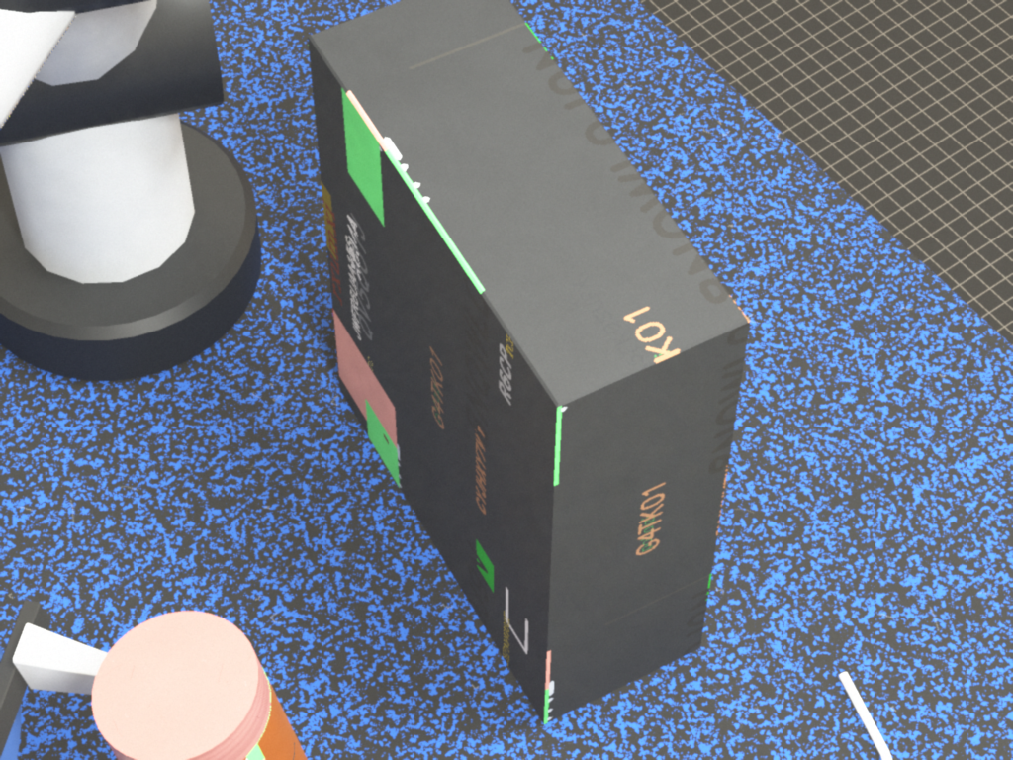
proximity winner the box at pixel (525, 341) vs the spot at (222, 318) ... the box at pixel (525, 341)
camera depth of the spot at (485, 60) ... 753 mm
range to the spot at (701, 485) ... 759 mm
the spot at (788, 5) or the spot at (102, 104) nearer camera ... the spot at (102, 104)
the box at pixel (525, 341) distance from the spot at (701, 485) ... 103 mm
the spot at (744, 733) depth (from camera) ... 840 mm
